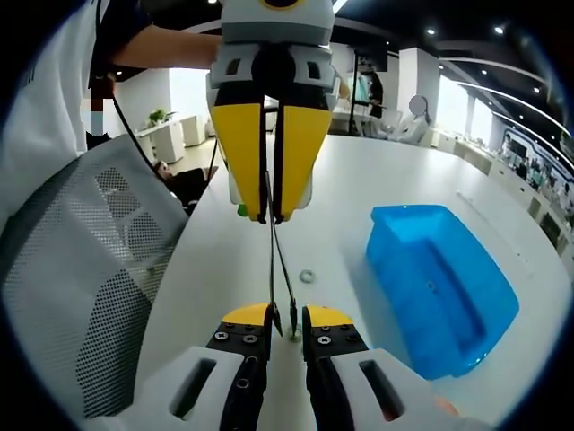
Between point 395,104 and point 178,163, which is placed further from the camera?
point 395,104

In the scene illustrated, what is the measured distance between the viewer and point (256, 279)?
17.0cm

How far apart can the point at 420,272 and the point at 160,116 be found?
390.0cm

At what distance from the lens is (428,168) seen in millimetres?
453

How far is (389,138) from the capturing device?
1876mm

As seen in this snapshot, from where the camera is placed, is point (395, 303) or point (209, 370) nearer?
point (209, 370)

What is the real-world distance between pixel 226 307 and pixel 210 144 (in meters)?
4.101

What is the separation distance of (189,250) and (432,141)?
4.708 m

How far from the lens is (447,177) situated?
1.355 ft

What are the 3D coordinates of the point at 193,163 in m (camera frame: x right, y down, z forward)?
(-1.484, -0.863, 2.583)

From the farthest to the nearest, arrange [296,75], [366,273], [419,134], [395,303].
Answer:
[419,134] → [366,273] → [395,303] → [296,75]

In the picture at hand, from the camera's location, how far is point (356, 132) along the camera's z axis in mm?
2038

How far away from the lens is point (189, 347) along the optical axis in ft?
0.360

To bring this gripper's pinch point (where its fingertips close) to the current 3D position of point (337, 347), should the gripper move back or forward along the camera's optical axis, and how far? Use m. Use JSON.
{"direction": "back", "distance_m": 0.061}

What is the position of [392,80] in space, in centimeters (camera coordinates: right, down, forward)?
(226.2, -305.0, 285.0)

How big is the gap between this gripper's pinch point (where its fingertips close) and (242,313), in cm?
4.8

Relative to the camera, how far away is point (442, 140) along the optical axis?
6.913 ft

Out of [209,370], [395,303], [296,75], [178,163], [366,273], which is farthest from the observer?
[178,163]

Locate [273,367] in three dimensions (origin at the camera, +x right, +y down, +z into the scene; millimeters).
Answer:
(-11, 105, 104)

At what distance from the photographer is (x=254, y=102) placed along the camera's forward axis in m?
0.075

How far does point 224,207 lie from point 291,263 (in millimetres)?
141

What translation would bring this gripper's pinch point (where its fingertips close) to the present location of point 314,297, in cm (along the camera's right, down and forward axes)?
(1.8, 0.6, 2.9)

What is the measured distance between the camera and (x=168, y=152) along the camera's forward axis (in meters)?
2.625

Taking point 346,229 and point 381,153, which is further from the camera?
point 381,153

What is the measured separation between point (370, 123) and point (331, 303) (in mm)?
2361

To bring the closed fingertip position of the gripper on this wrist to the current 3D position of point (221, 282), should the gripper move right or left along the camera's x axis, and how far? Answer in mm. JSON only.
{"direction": "left", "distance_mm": 69}

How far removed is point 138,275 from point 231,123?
0.203 metres
